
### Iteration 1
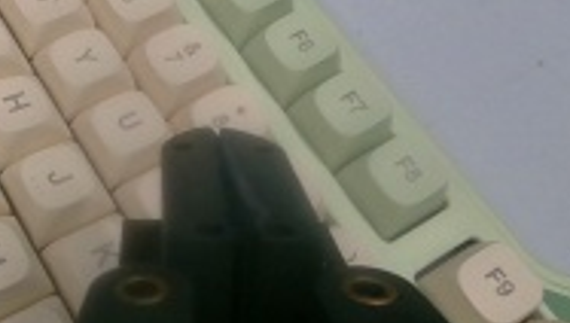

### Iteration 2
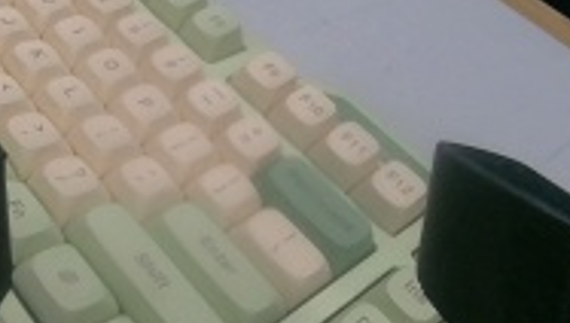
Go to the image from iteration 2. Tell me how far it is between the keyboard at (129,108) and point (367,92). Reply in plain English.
14.4 centimeters or so.
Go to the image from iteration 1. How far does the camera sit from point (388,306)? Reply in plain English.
7.3 centimeters.
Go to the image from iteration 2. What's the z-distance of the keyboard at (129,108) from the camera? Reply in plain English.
Somewhere near 19.8 centimeters.
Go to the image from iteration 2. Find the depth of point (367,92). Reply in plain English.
About 31.4 centimeters.
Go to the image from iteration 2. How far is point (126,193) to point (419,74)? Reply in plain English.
Around 20.3 centimeters.
